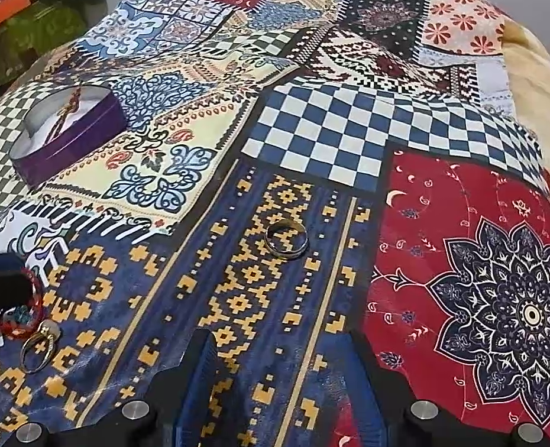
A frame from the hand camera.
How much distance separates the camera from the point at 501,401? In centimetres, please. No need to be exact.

12 cm

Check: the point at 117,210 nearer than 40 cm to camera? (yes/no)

yes

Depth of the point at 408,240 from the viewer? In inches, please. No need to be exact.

7 in

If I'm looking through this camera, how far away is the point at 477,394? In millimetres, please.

122 mm

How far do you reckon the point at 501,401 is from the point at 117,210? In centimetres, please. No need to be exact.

21 cm

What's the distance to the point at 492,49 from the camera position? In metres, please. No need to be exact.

0.44 m

